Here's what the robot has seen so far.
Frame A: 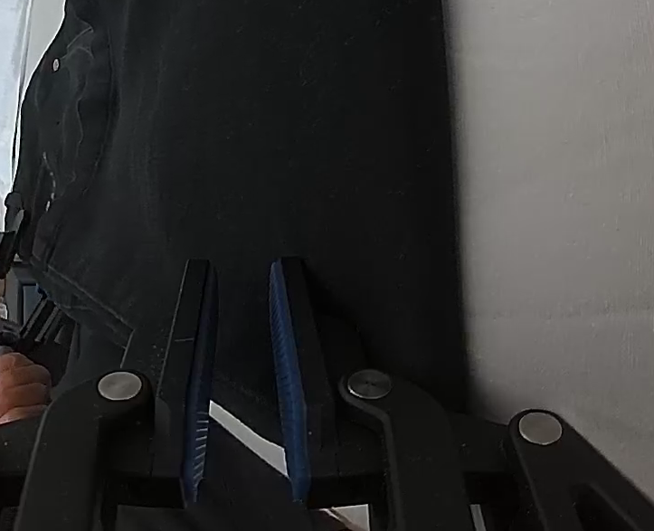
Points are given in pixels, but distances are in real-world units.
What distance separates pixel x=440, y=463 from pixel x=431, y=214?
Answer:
6.0 cm
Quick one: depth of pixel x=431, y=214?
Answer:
12.0 cm
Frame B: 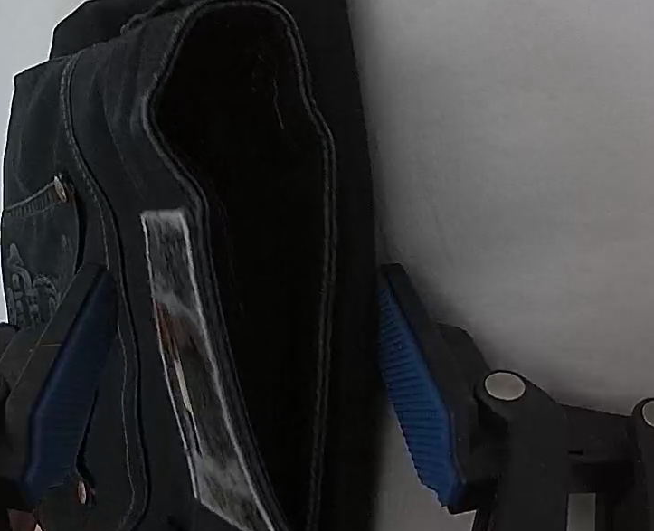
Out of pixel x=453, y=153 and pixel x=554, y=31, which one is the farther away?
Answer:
pixel x=453, y=153
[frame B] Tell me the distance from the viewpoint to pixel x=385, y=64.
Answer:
14.3 cm
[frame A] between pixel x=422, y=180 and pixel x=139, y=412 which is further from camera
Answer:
pixel x=422, y=180
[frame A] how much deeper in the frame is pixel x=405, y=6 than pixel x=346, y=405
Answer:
2.7 cm
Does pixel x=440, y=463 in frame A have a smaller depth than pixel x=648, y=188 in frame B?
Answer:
yes
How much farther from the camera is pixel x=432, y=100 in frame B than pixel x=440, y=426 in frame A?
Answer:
5.2 cm
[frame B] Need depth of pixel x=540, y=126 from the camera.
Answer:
11.4 cm
